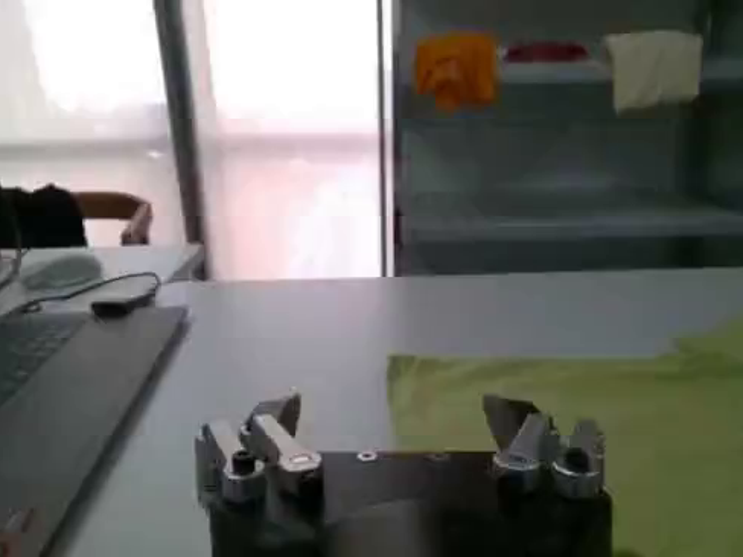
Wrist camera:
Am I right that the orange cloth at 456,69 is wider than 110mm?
yes

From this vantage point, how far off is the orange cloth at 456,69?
1.091m

